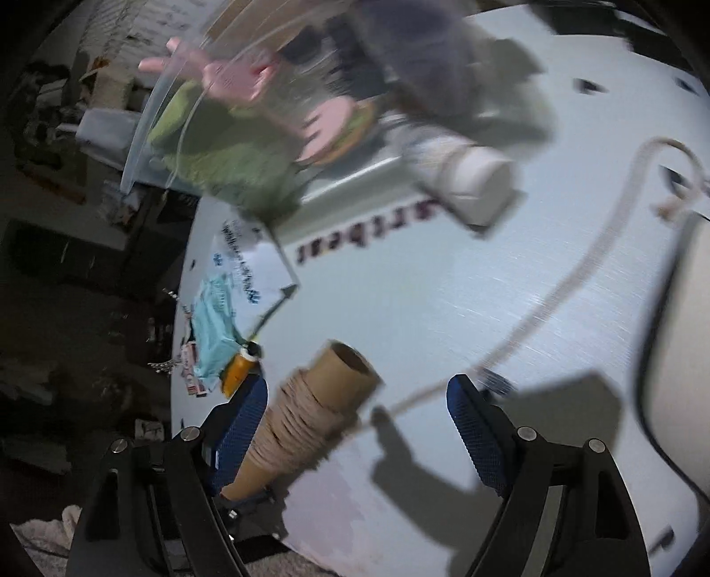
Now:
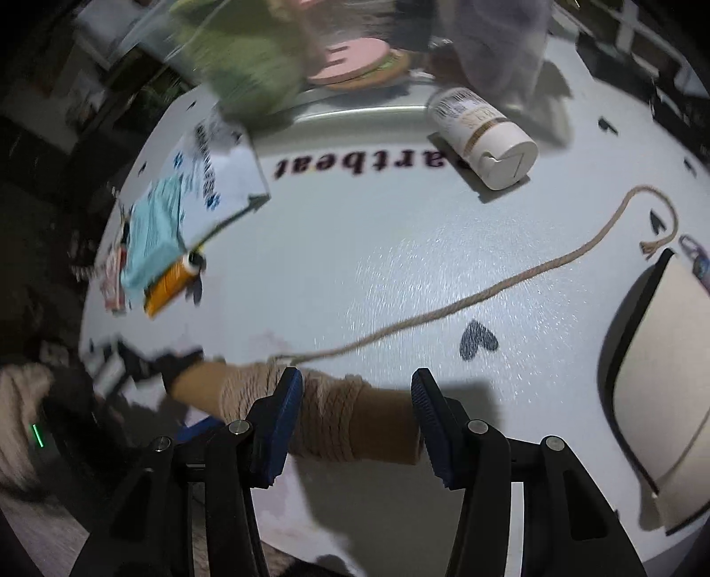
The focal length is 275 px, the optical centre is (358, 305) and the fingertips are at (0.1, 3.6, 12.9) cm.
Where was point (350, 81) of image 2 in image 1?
[331, 153]
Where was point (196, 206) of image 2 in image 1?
[242, 301]
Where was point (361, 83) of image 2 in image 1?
[341, 150]
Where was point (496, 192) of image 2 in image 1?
[488, 226]
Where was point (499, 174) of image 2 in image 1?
[480, 210]
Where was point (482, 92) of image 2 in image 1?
[447, 116]
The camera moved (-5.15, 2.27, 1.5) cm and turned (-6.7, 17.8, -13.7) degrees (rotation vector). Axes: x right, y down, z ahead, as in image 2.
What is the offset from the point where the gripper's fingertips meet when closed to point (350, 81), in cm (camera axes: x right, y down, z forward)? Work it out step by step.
Same point in image 1: (331, 153)
Lens distortion: noticeable, but triangulation still works here
Without the rotation = (331, 153) rotated by (6.7, -17.8, 13.7) degrees = (282, 83)
Shift in x = 282 - 350 = -68 px
Pixels from centre = 282 - 358 = -76 px
Depth = (focal length * move right - pixels from centre * move ahead) / shift = (275 * (-5.15) - (-76) * 1.5) / (-68) = (-1416.25 - (-114)) / (-68) = -1302.25 / (-68) = 19.2 cm
Right of the camera: about -0.7 cm
Down from the camera: about -20.8 cm
Offset = (right, down, depth) - fingertips = (-0.7, -20.8, 19.2) - (0.1, 3.6, 12.9) = (-0.8, -24.4, 6.3) cm
Between the fingers? no
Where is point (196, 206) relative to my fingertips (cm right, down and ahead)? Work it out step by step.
Same point in image 1: (242, 301)
Lens distortion: too large to triangulate
Estimated depth: about 24.0 cm
Right of the camera: about -17.0 cm
Down from the camera: about -10.5 cm
Offset = (right, down, depth) - fingertips = (-17.0, -10.5, 24.0) - (0.1, 3.6, 12.9) = (-17.1, -14.1, 11.1) cm
Between the fingers? no
